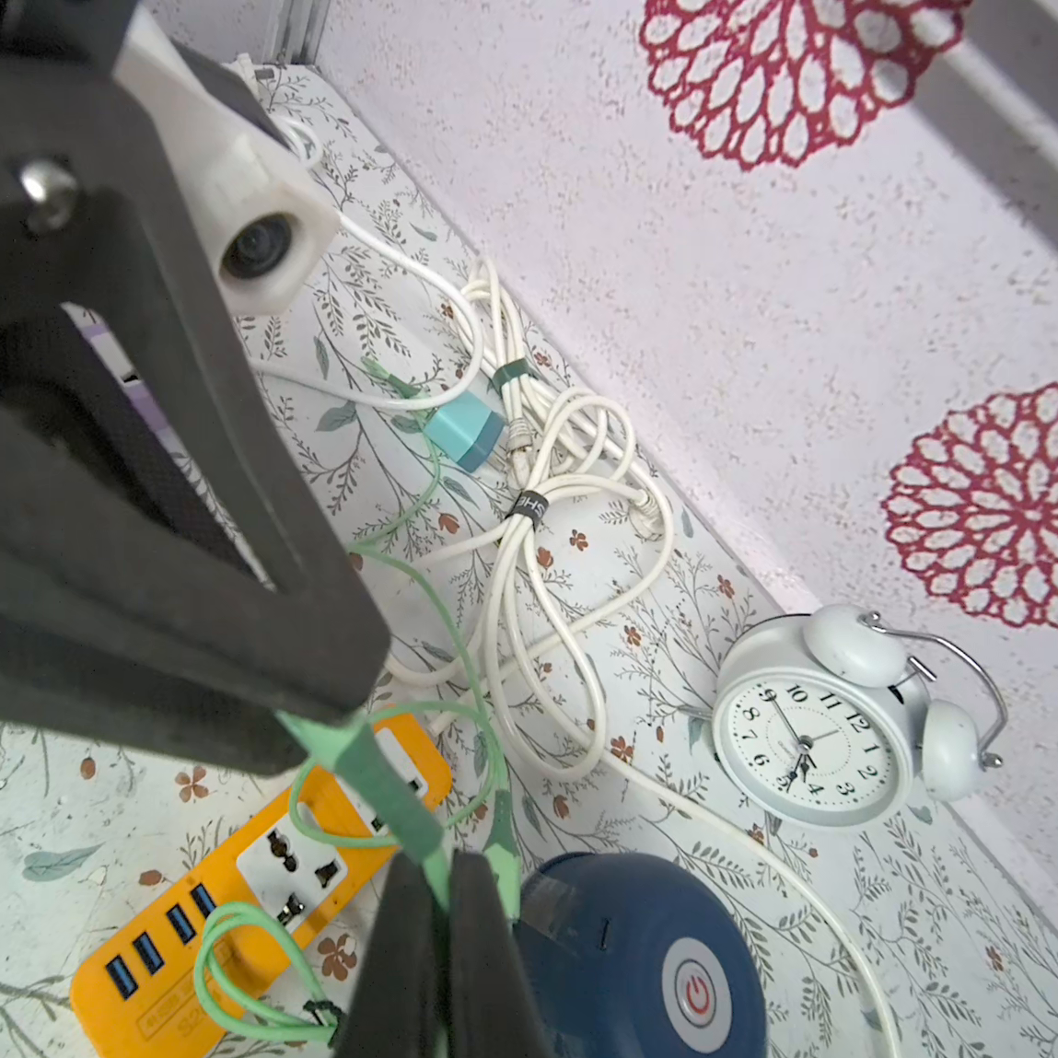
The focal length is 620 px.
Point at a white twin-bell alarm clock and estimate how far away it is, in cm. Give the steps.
Pixel: (831, 723)
Edge pixels: (831, 605), (880, 817)
Size in the image = sqrt((880 - 831)^2 + (817 - 605)^2) = 218 px
True size: about 11.9 cm
Depth = focal length * true size / size in the image = 620 * 11.9 / 218 = 33.8 cm
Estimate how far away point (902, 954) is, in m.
0.409
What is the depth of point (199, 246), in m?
0.078
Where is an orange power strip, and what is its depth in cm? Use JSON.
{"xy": [137, 1006], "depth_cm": 20.8}
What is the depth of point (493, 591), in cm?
36.0
